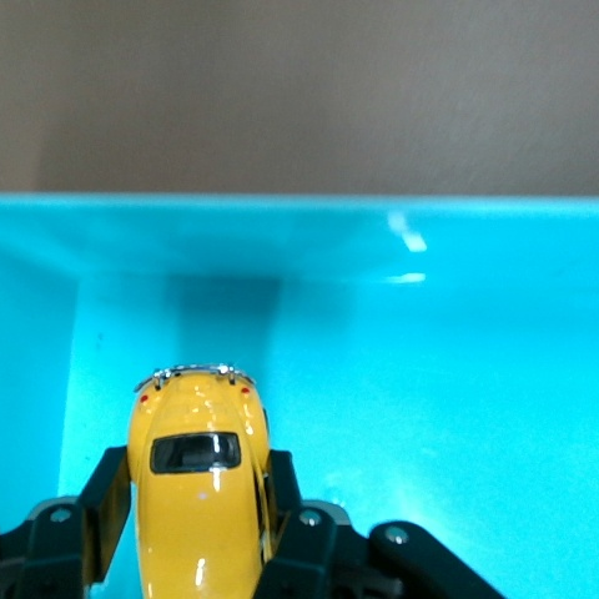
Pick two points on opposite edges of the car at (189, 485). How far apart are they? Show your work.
True span ~ 4.2 cm
Edges: (136, 492), (277, 474)
Span in pixels = sqrt((277 - 136)**2 + (492 - 474)**2) = 142 px
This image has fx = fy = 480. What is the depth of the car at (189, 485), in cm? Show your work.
Distance = focal length * true span / span in pixels = 480 * 4.2 / 142 = 14.2 cm
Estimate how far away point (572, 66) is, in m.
0.242
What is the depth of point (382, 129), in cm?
25.6
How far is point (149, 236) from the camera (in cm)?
21.9
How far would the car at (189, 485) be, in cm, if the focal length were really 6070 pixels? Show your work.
Distance = focal length * true span / span in pixels = 6070 * 4.2 / 142 = 179.5 cm
